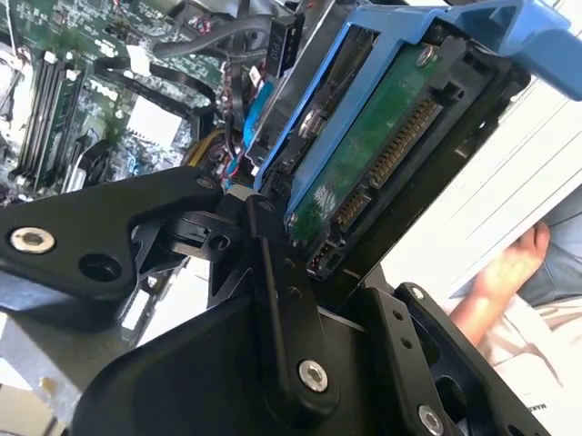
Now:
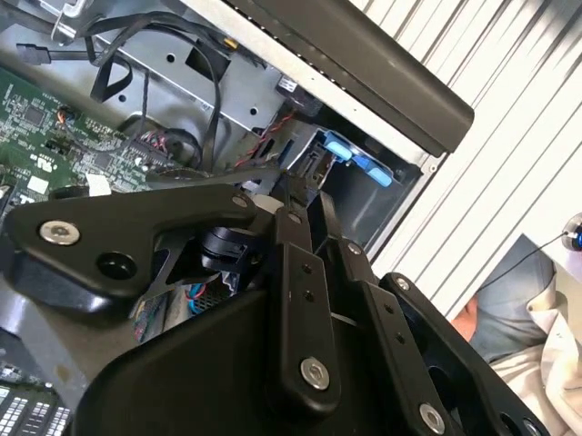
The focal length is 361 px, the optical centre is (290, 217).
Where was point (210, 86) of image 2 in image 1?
out of view
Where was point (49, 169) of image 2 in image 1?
[111, 55]
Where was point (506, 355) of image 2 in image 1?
[575, 295]
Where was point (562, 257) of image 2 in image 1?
out of view
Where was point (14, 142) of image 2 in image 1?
[80, 27]
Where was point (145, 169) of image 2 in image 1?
[193, 57]
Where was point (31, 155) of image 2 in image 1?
[95, 41]
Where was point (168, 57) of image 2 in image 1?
out of view
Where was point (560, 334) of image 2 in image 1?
out of view
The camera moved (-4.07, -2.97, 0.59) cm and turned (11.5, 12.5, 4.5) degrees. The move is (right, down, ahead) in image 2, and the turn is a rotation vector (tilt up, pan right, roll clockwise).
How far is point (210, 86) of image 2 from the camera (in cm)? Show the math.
In image 1: out of view, so can't triangulate
Estimated depth ≈ 23.4 cm
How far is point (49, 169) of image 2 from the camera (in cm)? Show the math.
In image 1: (111, 55)
Lens distortion: small
Corrected for the turn = (111, 55) rotated by (-11.5, -12.5, -4.5) degrees = (5, 138)
Disparity in x = 5 - 49 = -44 px
Pixels from centre = 5 - 290 = -285 px
Depth = (focal length * move right - pixels from centre * move ahead) / disparity = (361 * (-4.07) - (-285) * 0.59) / (-44) = (-1469.27 - (-168.15)) / (-44) = -1301.12 / (-44) = 29.6 cm
